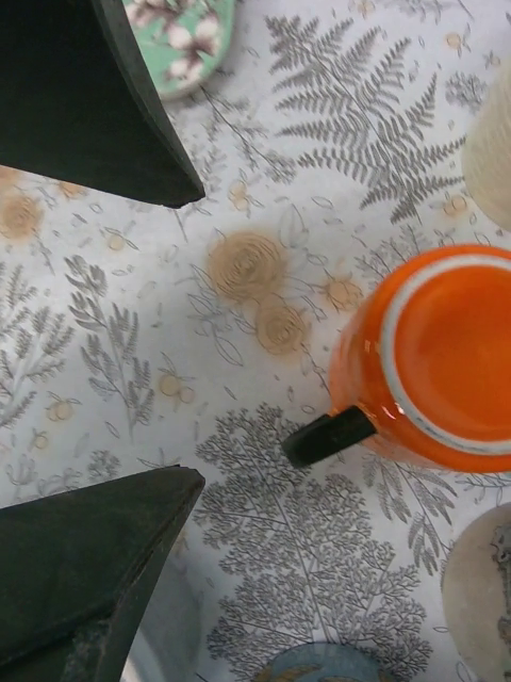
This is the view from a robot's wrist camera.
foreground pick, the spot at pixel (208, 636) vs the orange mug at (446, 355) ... orange mug at (446, 355)
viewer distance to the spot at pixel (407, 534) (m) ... 0.23
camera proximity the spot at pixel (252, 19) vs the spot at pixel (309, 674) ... spot at pixel (309, 674)
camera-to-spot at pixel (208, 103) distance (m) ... 0.28
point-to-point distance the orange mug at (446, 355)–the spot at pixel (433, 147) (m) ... 0.16
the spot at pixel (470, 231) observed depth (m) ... 0.25
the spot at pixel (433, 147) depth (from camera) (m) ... 0.26
